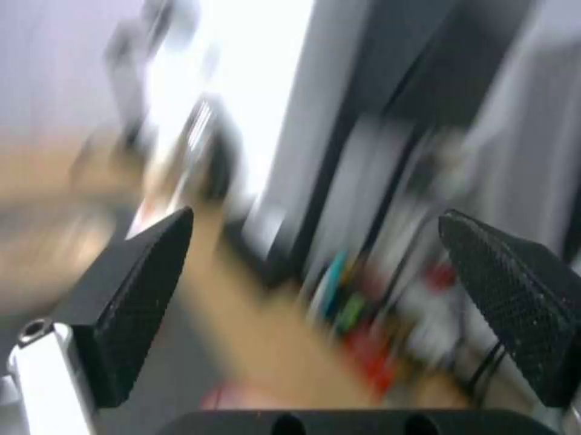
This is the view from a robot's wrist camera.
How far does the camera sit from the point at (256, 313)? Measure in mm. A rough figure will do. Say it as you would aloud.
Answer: Seven hundred ninety-nine millimetres
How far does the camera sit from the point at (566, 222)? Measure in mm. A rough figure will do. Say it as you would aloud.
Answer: One thousand two hundred nine millimetres
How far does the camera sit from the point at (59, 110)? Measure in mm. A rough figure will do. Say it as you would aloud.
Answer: One thousand two hundred two millimetres
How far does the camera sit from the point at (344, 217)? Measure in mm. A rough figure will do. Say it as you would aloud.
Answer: One thousand seventy-nine millimetres
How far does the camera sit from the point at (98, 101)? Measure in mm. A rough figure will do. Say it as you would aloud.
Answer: One thousand two hundred sixty-one millimetres
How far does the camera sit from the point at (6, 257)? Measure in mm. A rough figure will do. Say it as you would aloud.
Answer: Five hundred fifty-eight millimetres
